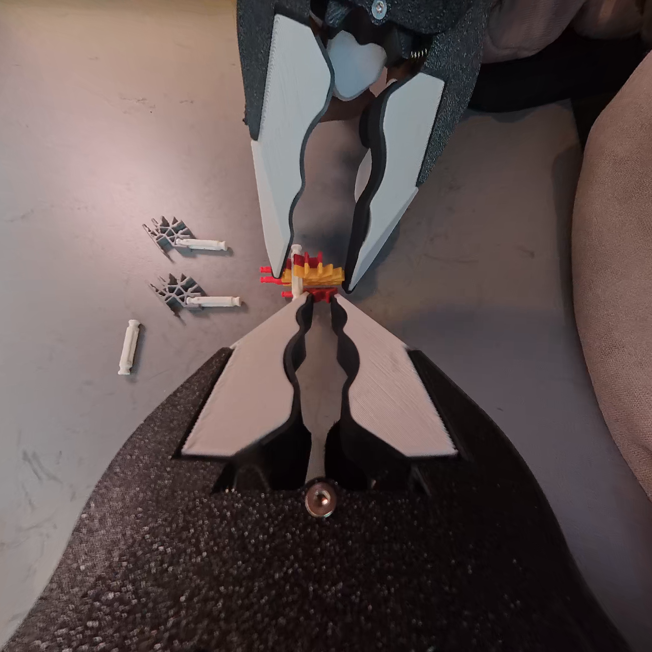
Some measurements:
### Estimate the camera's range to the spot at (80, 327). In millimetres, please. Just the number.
174

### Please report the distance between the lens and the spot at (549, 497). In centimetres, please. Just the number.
14.4

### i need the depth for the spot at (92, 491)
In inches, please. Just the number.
5.7

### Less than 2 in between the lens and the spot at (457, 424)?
nope

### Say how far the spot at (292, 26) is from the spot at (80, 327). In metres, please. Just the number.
0.196

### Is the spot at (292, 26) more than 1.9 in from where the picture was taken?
yep

